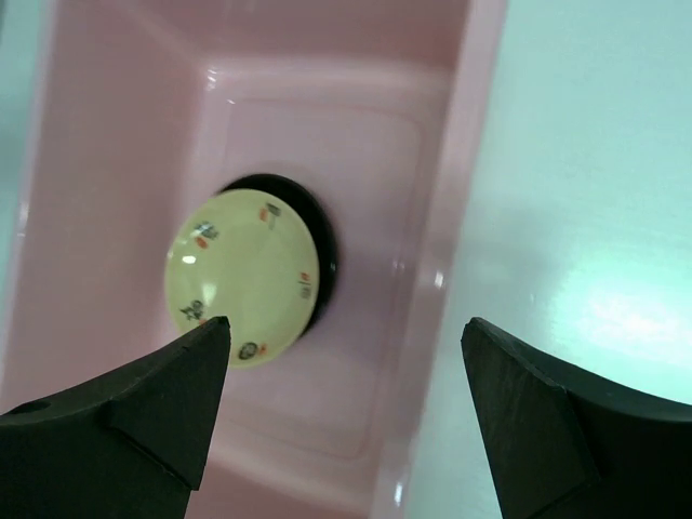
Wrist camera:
The straight-line distance between the gripper tips and the black plate at <327, 254> is 20.3 centimetres.
